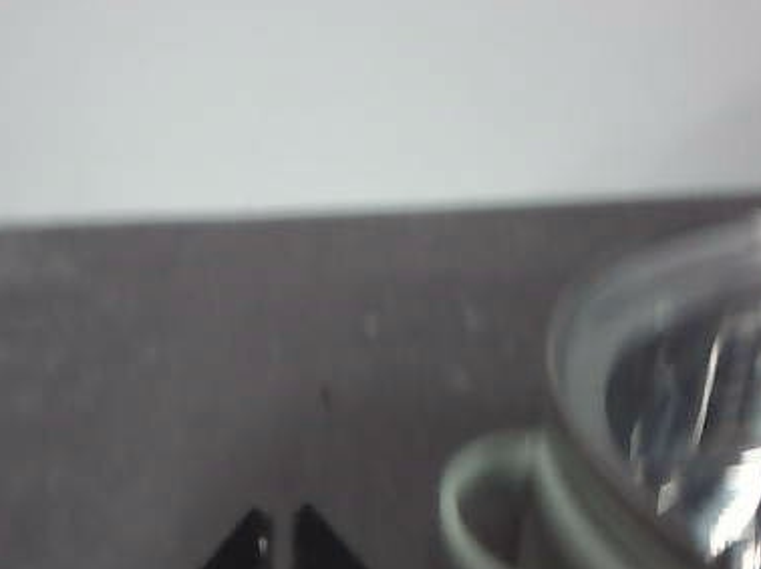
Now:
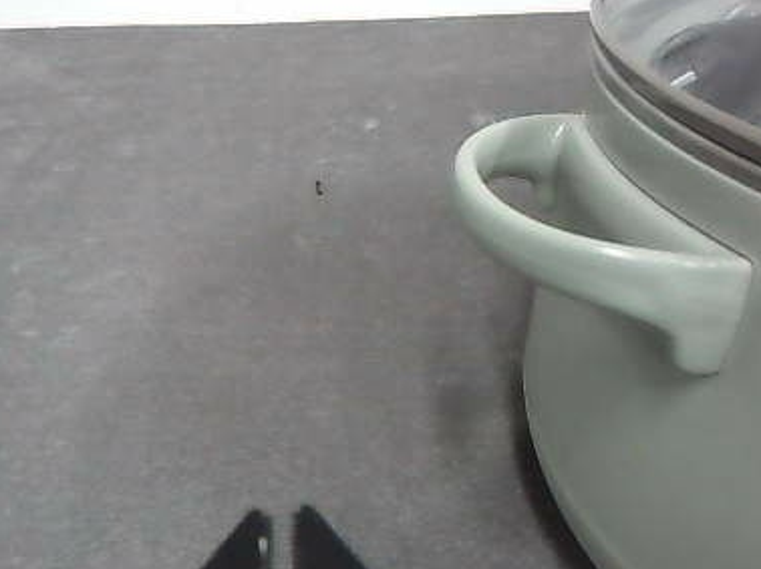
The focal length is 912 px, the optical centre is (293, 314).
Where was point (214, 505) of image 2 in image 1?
out of view
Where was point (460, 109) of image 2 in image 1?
[453, 310]
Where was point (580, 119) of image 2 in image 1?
[544, 438]
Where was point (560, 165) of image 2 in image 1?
[528, 486]
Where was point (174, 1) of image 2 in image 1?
[191, 196]
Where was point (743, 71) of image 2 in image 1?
[687, 357]
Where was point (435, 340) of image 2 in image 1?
[434, 565]
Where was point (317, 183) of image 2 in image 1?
[323, 391]
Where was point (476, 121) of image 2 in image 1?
[468, 324]
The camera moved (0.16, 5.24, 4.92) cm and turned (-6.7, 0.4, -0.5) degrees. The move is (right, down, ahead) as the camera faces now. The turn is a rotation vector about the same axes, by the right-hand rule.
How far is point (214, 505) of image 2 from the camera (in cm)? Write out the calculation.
In image 1: out of view, so can't triangulate
Depth ≈ 29.1 cm
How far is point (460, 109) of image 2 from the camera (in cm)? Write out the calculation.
In image 1: (453, 310)
Lens distortion: small
Corrected for the turn = (453, 310) rotated by (6.7, -0.4, 0.5) degrees = (448, 204)
Parallax in y = 204 - 109 = 95 px
Pixels from centre = 204 - 314 = -110 px
Depth = (focal length × move down - pixels from centre × move ahead) / parallax = (912 × 5.24 - (-110) × 4.92) / 95 = (4778.88 - (-541.2)) / 95 = 5320.08 / 95 = 56.0 cm
